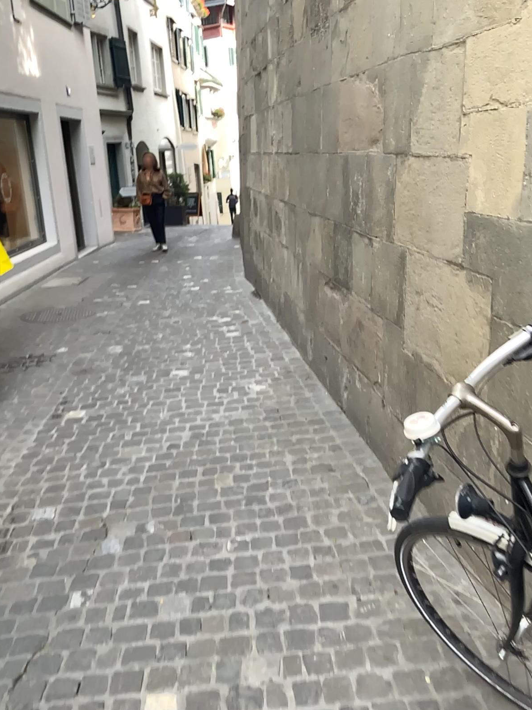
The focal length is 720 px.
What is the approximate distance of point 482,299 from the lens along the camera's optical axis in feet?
7.17

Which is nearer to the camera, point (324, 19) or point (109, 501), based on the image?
point (109, 501)

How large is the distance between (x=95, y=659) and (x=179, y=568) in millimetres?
496

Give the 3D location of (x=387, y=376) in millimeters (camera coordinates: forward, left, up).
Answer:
(3126, -526, -93)

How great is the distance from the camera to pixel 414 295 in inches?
110

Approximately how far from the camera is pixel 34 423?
4214 millimetres

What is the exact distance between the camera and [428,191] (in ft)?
8.38

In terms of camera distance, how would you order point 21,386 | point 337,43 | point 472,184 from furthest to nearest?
point 21,386, point 337,43, point 472,184

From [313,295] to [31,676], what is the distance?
2.82 m

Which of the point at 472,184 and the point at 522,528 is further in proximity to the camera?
the point at 472,184

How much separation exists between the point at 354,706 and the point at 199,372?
3082mm

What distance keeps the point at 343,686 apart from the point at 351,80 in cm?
253

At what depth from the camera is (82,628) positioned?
2371 millimetres

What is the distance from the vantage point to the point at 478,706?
190 centimetres

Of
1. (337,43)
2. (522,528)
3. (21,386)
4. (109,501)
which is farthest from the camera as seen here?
(21,386)

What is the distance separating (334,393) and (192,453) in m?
0.97

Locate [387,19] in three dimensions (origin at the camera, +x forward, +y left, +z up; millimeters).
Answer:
(2791, -474, 1303)

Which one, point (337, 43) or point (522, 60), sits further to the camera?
point (337, 43)

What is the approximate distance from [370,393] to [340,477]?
1.38ft

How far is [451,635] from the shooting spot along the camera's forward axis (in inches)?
76.8

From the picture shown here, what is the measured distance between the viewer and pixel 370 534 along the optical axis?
2748 mm

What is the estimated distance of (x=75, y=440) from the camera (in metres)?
3.92

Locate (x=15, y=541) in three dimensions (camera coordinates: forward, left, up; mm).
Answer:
(2960, 1032, -765)
